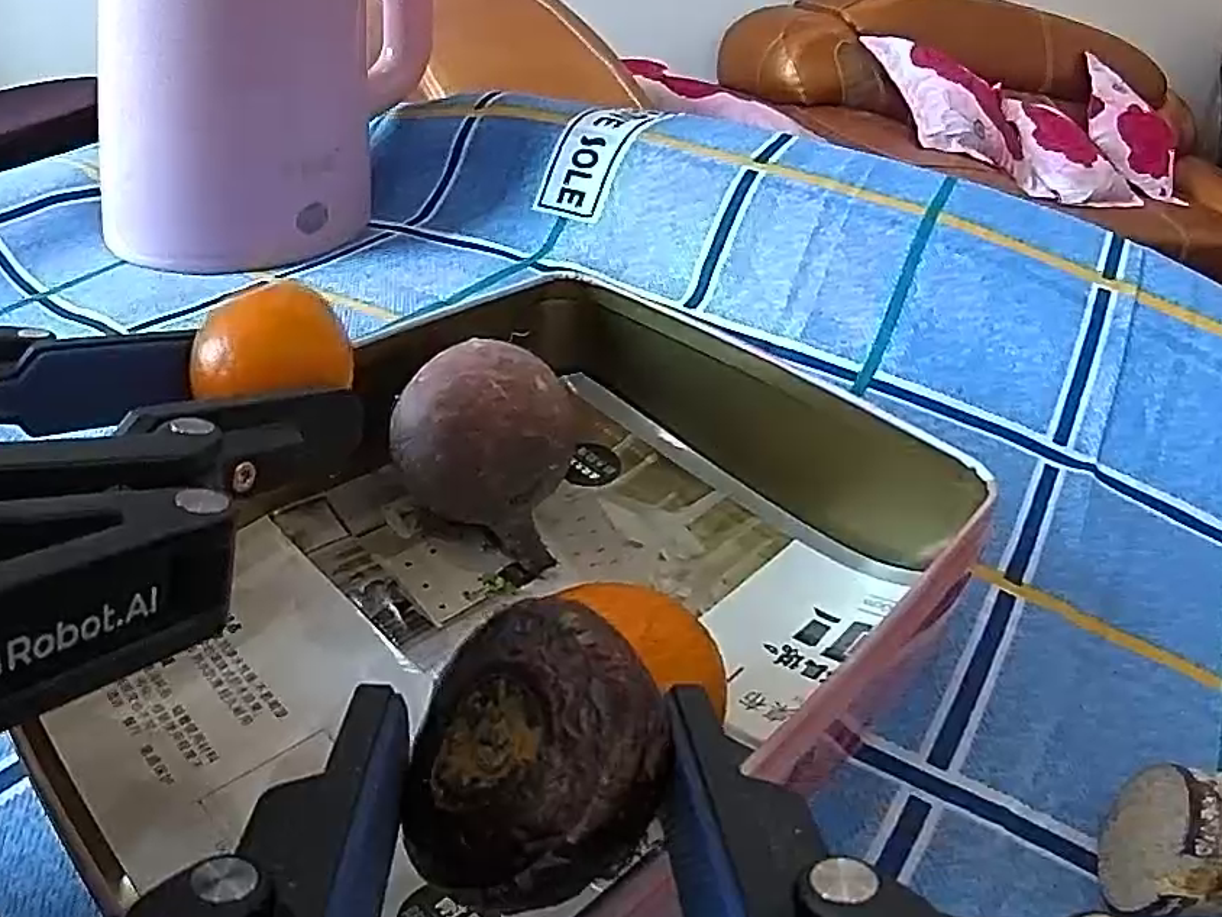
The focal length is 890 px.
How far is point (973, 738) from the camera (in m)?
0.185
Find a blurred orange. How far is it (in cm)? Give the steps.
Position in the image: (271, 341)
Edges: (191, 345), (345, 331)
Apparent size = √((345 − 191)² + (345 − 331)²) = 155 px
Actual size ≈ 3.2 cm
Distance = focal length × actual size / apparent size = 890 × 3.2 / 155 = 18.4 cm
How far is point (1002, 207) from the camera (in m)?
0.316
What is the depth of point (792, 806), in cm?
8.8
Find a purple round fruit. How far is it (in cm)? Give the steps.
Position in the image: (484, 432)
Edges: (448, 522), (546, 363)
Apparent size = √((546 − 448)² + (522 − 363)²) = 187 px
Actual size ≈ 4.6 cm
Distance = focal length × actual size / apparent size = 890 × 4.6 / 187 = 21.9 cm
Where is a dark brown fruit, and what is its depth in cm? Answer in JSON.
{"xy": [534, 758], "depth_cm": 10.2}
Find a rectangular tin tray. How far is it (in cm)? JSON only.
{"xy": [802, 425], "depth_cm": 23.1}
